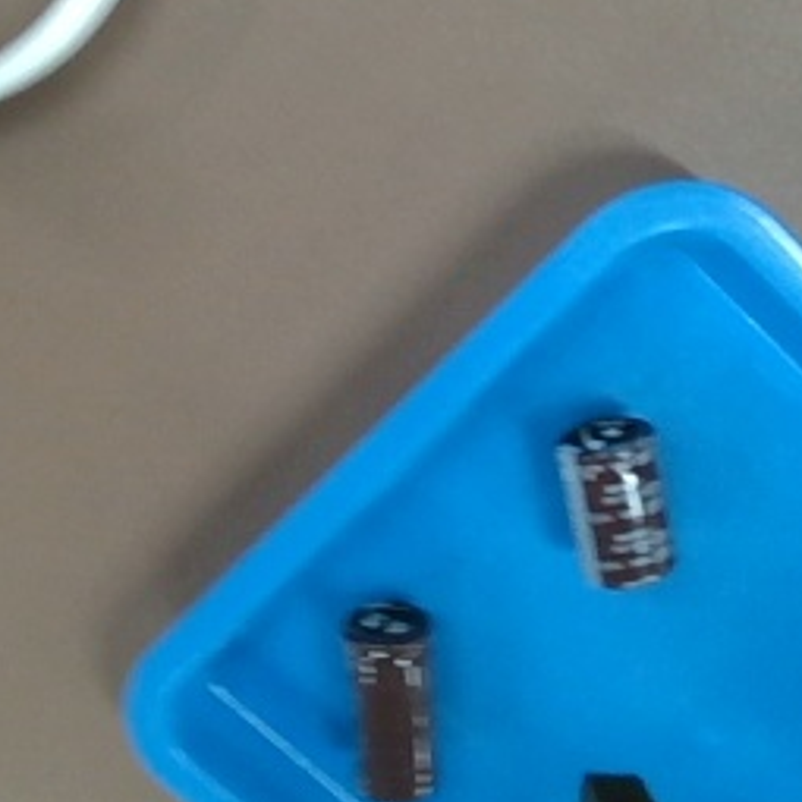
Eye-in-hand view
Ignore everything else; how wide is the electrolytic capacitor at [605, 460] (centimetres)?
Edge to edge, the electrolytic capacitor at [605, 460] spans 2.9 centimetres.
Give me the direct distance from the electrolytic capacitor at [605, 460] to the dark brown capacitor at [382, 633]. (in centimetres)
The distance separating the electrolytic capacitor at [605, 460] and the dark brown capacitor at [382, 633] is roughly 9.1 centimetres.
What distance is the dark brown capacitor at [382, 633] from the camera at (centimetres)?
The camera sees the dark brown capacitor at [382, 633] at a depth of 39.1 centimetres.
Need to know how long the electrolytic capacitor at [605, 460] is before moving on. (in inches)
The estimated length of the electrolytic capacitor at [605, 460] is 2.0 inches.
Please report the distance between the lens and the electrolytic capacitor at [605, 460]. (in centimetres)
The estimated depth of the electrolytic capacitor at [605, 460] from the camera is 35.9 centimetres.
